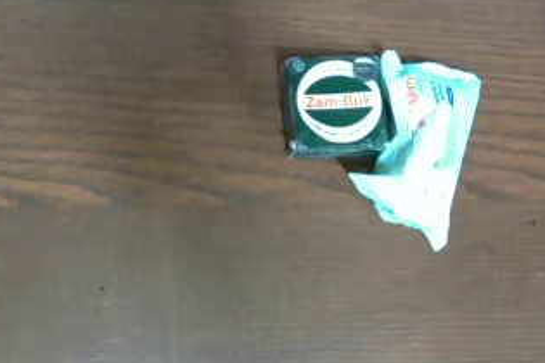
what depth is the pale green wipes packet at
approx. 34.6 cm

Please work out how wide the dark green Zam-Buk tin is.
approx. 6.5 cm

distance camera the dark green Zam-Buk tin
approx. 36.1 cm

